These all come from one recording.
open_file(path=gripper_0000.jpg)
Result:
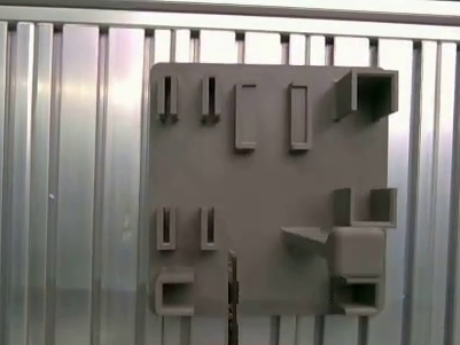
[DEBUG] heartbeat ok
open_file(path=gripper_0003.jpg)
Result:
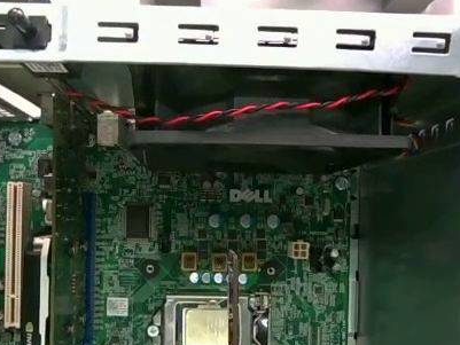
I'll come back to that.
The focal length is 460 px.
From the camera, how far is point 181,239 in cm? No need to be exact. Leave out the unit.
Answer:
28
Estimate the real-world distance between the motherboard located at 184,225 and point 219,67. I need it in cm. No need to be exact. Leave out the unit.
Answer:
16
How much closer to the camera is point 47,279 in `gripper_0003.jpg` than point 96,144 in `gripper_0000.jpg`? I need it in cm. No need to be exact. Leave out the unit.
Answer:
19
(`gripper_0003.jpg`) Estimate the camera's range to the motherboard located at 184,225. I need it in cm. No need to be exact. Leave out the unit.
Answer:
28
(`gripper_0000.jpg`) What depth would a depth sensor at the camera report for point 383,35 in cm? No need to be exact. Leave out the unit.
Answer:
42
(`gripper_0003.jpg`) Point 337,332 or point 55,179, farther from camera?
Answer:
point 337,332
